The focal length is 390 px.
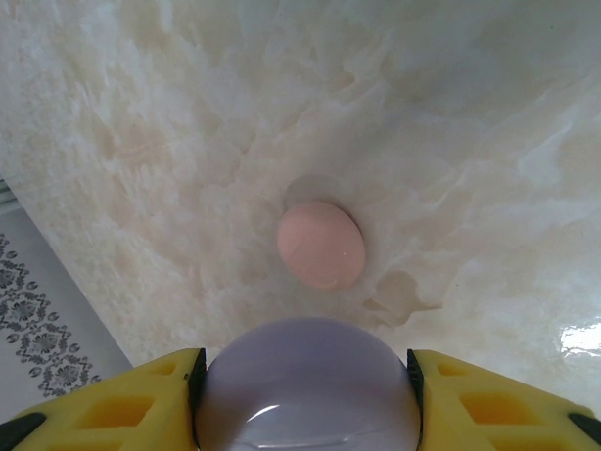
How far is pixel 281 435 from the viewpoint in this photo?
7.1 centimetres

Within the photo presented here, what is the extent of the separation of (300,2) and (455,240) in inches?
4.74

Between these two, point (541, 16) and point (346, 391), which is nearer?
point (346, 391)

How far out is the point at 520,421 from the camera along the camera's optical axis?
0.066 m

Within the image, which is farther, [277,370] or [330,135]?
[330,135]

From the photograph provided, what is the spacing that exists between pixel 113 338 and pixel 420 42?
2.163ft

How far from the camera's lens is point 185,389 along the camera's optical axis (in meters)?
0.073

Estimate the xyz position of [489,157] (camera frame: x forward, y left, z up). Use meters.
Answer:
(0.140, -0.070, 0.025)

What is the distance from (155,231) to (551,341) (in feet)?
0.979

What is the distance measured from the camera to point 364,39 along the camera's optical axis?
151 mm

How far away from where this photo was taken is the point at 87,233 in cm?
45.7

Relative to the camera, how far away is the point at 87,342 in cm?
61.3

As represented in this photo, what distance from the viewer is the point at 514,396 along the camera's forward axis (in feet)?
0.223

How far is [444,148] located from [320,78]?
6.3 centimetres

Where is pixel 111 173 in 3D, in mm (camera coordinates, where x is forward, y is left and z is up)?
(348, 171, 47)

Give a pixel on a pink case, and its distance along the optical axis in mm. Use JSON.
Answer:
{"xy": [321, 244], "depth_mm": 185}

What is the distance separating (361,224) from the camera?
0.625 feet

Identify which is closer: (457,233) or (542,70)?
(542,70)
